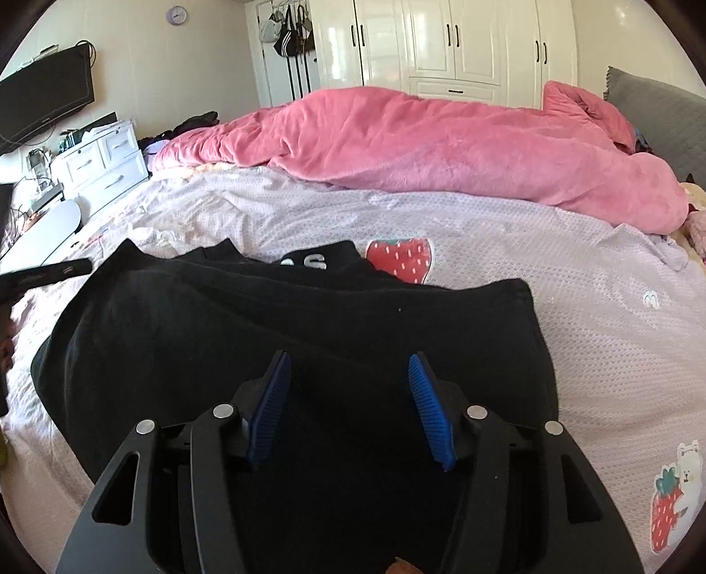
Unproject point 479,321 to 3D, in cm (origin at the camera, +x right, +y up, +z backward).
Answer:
(7.6, -2.0, -15.2)

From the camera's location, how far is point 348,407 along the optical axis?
12.2 cm

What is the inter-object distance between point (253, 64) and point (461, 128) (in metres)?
3.470

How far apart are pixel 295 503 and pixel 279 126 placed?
1.869 ft

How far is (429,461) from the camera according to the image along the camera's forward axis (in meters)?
0.101

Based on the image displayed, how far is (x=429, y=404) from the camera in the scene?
9.0 centimetres

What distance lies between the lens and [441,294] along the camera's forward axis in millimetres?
168

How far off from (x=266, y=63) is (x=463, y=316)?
3.568m

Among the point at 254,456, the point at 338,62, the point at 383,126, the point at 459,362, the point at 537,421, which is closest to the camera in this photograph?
the point at 254,456

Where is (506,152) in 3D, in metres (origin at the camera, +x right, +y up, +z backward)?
(0.171, 0.151, -0.247)

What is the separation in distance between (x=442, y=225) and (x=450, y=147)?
96mm

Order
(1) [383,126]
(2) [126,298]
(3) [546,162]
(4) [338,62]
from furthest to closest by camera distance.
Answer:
1. (4) [338,62]
2. (1) [383,126]
3. (3) [546,162]
4. (2) [126,298]

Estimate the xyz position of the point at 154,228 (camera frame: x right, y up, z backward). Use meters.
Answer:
(-0.302, 0.090, -0.335)

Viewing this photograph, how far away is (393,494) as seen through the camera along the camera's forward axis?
9.2 cm

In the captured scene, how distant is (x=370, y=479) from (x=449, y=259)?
179mm

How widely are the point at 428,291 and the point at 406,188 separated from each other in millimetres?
191

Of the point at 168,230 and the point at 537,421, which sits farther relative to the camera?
the point at 168,230

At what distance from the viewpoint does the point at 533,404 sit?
0.353 feet

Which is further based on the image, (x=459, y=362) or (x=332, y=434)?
(x=459, y=362)

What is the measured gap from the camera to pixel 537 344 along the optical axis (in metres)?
0.132

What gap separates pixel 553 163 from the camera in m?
0.233

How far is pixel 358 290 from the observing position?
187mm

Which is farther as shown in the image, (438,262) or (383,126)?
(383,126)
